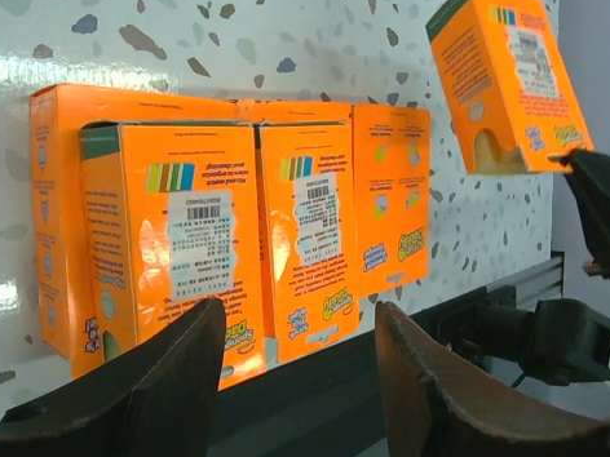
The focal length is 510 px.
Depth to pixel column 9, row 391, please. Round it. Answer: approximately 27 cm
how far between pixel column 93, row 375 and pixel column 551, row 225
Round it. Answer: approximately 84 cm
Pixel column 8, row 296 — depth? Round it. Answer: approximately 27 cm
quick check: pixel column 87, row 8 or pixel column 591, row 240 closer to cam? Answer: pixel column 87, row 8
If I drew a straight line from pixel column 9, row 391 to pixel column 87, row 8, how long would it be? Round it. Answer: approximately 21 cm
Distance from camera: which is greater, pixel column 551, row 225 or pixel column 93, row 375? Answer: pixel column 551, row 225
Pixel column 190, row 225 is how far from the camera? Round it. Answer: approximately 23 cm
